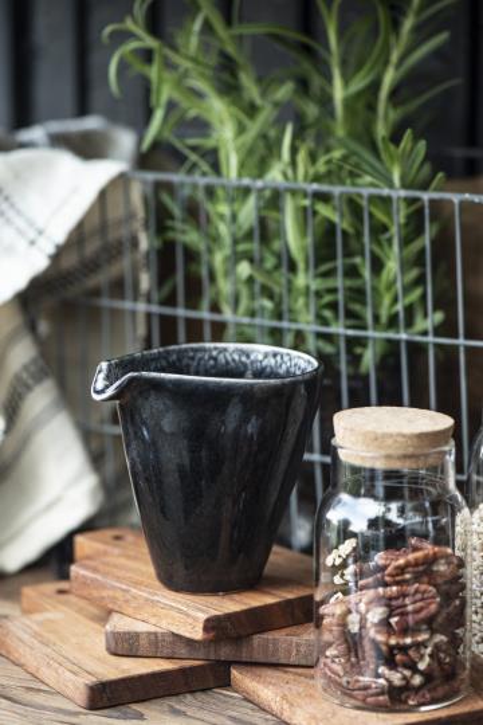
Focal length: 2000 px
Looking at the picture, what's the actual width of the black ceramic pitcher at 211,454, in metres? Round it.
About 0.13 metres.
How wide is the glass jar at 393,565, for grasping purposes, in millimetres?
About 71 millimetres.
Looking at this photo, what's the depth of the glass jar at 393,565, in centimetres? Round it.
About 95 centimetres.
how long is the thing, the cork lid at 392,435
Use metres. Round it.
About 0.05 metres.
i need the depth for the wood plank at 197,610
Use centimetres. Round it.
About 103 centimetres.
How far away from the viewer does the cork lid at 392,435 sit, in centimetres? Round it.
About 95 centimetres.
